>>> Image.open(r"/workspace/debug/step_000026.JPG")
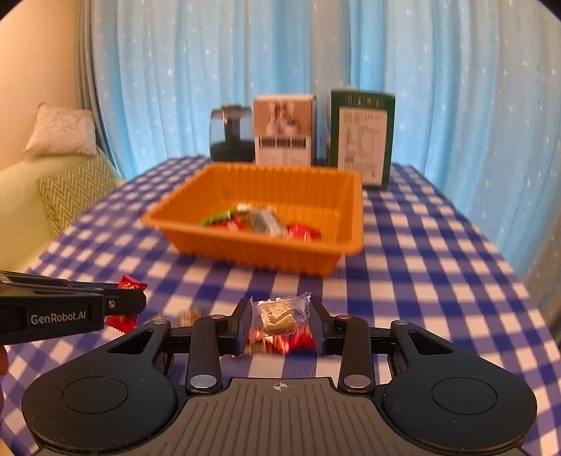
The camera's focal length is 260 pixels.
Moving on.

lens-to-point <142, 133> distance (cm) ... 112.8
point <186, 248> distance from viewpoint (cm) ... 33.7
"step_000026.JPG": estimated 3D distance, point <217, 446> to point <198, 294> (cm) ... 26.1
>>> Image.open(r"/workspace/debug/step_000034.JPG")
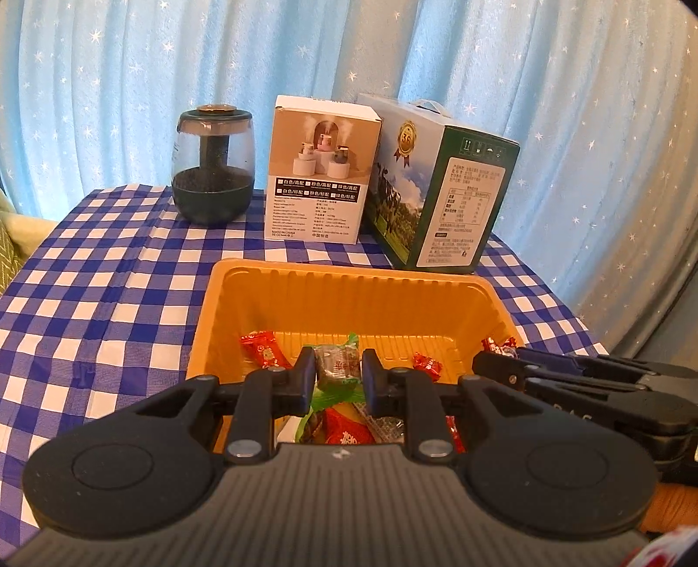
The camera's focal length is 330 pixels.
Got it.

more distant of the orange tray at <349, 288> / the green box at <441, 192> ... green box
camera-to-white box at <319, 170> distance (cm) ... 39.7
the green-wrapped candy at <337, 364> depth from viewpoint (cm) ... 14.4
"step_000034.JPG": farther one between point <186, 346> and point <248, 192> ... point <248, 192>
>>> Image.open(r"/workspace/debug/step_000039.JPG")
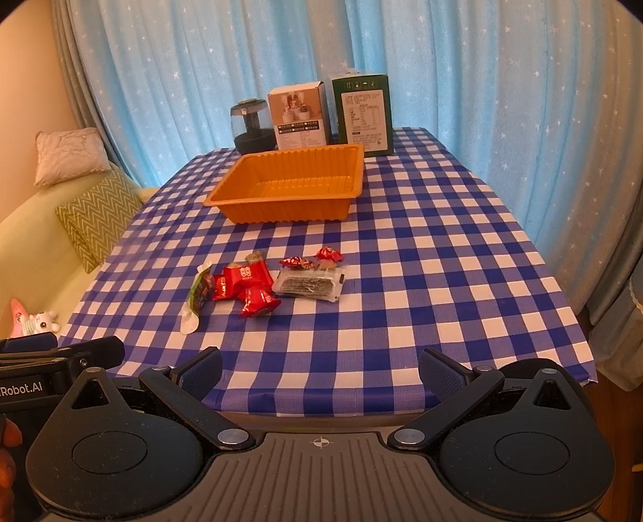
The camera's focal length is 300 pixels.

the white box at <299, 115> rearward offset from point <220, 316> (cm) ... 31.0
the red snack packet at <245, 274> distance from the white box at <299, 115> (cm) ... 50.8
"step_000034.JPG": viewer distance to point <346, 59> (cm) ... 49.1
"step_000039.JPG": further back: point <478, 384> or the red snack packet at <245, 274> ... red snack packet at <245, 274>
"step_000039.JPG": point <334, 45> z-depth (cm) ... 69.8
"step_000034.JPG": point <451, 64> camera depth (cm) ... 53.2
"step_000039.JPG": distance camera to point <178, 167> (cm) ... 131.7
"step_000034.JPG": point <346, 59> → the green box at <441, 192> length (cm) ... 33.9
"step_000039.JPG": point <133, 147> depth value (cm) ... 127.6
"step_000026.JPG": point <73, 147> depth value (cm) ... 98.1
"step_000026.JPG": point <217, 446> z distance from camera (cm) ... 3.7
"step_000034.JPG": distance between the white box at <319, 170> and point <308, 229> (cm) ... 8.6
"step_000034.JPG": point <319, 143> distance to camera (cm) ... 37.5
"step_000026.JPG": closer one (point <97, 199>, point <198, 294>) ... point <198, 294>
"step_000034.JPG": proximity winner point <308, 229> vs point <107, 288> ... point <107, 288>
